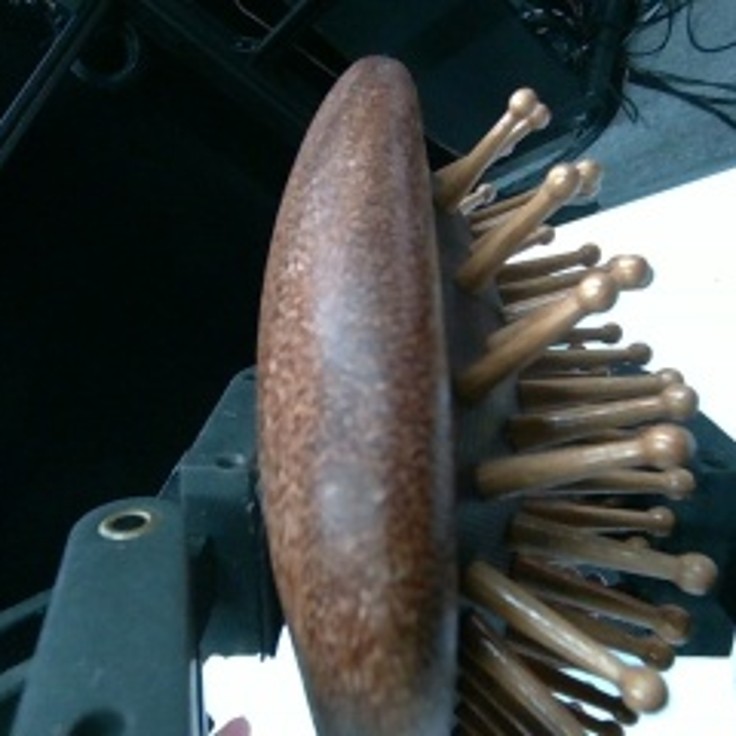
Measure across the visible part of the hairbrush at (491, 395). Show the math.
Real size ≈ 4.7 cm
Opposite edges: (259, 395), (694, 395)
Apparent size = 694 - 259 = 435 px
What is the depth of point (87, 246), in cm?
129.5
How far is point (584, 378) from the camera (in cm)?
8.2
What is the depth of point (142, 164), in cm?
136.6
